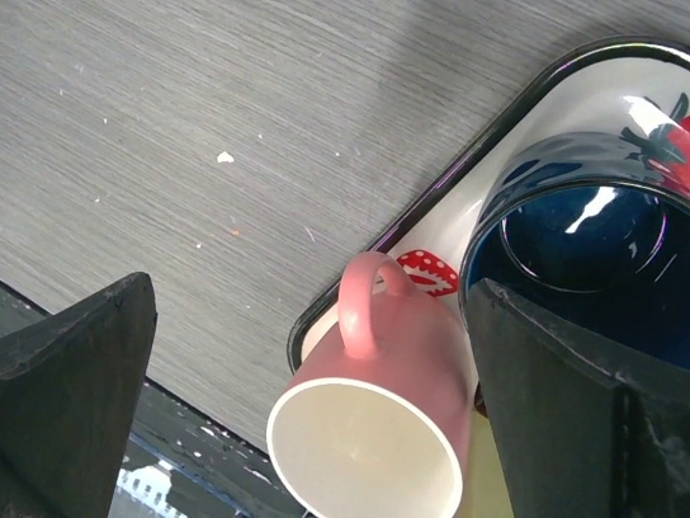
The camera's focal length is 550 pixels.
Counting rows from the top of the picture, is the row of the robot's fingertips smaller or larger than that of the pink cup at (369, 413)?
The row number is smaller for the robot's fingertips.
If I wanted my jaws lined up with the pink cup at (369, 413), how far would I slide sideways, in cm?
The left-right offset of the pink cup at (369, 413) with respect to the end effector is 2.4 cm to the right.
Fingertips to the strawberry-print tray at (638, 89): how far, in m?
The gap from the gripper tips to the strawberry-print tray at (638, 89) is around 0.174 m.
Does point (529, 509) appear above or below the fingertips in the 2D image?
Point (529, 509) appears below the fingertips in the 2D image.
